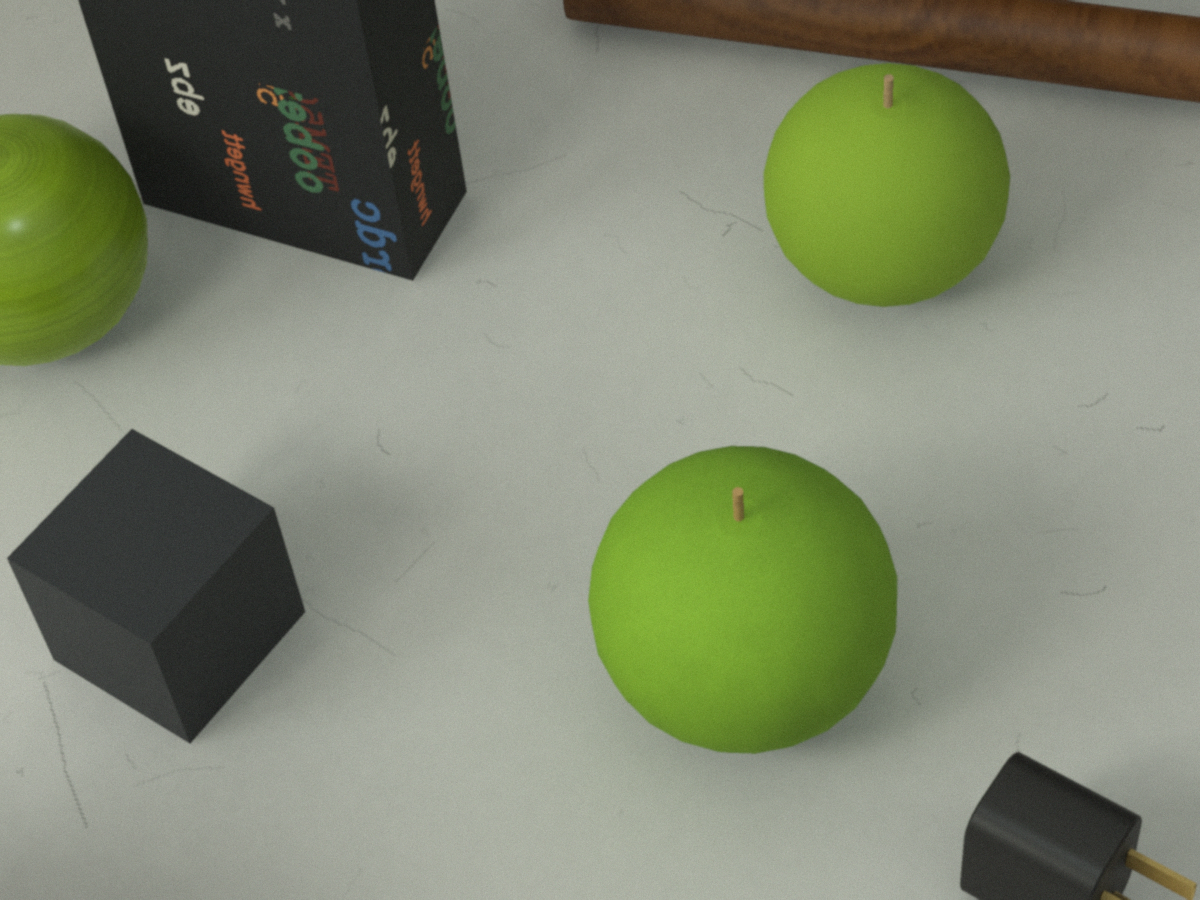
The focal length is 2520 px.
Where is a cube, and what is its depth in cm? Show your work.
Location: (159, 583)
Edge pixels: (65, 497), (257, 666)
Size in the image = √((257 - 65)² + (666 - 497)²) = 256 px
Actual size ≈ 6.7 cm
Depth = focal length · actual size / size in the image = 2520 · 6.7 / 256 = 66.0 cm
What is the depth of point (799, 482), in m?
0.598
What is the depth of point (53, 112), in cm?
78.6
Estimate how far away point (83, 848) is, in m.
0.628
